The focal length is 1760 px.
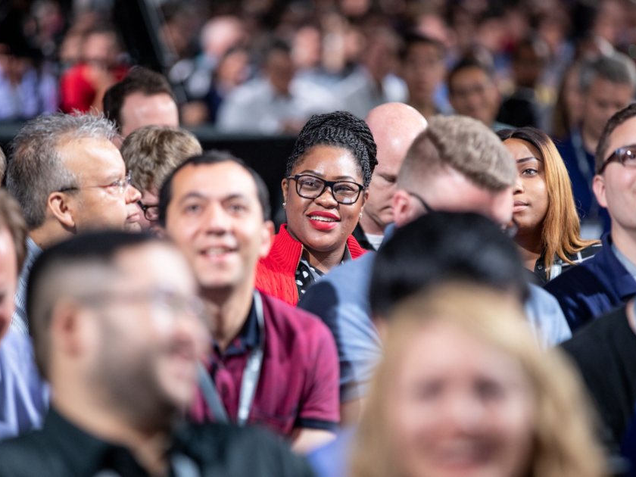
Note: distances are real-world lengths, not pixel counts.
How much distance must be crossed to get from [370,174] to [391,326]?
4064mm

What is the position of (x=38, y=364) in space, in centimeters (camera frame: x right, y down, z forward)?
(-54, 24, 337)

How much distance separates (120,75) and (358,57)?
15.6 feet

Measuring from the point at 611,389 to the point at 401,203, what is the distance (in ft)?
2.99

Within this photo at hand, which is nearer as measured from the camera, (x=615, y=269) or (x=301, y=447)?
(x=301, y=447)

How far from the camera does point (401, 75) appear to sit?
1306 centimetres

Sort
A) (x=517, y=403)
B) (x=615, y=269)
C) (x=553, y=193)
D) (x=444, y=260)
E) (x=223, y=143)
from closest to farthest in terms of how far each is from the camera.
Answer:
(x=517, y=403), (x=444, y=260), (x=615, y=269), (x=553, y=193), (x=223, y=143)

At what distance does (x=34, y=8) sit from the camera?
14934 mm

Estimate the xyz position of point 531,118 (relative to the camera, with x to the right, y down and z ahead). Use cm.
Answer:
(165, -93, 1358)

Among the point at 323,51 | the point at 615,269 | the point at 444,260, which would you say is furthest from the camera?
the point at 323,51

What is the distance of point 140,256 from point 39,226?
338 cm

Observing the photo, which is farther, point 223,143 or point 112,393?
point 223,143

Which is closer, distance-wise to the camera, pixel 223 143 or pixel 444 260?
pixel 444 260

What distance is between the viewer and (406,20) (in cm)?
2021

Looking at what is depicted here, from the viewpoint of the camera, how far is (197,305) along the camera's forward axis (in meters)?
3.22

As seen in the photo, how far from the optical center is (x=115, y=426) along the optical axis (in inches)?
120

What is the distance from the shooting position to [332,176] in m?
6.65

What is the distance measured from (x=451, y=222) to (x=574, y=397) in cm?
100

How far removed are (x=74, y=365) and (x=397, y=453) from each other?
24.0 inches

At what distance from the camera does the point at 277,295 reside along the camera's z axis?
6.32 metres

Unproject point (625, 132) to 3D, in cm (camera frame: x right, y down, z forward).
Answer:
(112, -38, 639)

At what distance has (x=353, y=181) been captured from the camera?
667 cm

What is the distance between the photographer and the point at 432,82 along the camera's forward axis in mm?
12182
